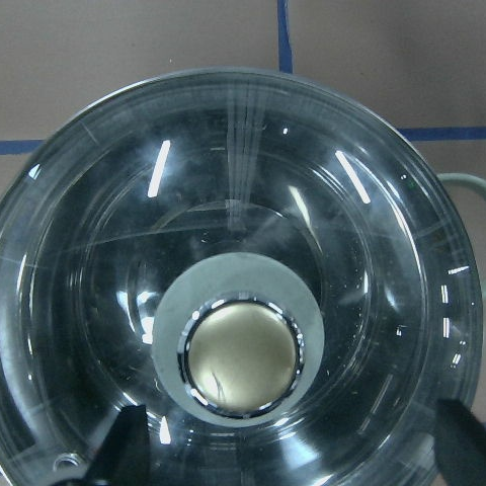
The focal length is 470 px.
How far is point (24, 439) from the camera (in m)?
0.212
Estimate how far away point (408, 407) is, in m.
0.234
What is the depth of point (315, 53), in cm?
35.0
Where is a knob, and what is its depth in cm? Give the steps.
Pixel: (241, 353)
Endpoints: (240, 302), (240, 414)
Apparent size = 414 - 302 = 112 px
Real size ≈ 3.9 cm
Depth = focal length × real size / apparent size = 470 × 3.9 / 112 = 16.4 cm
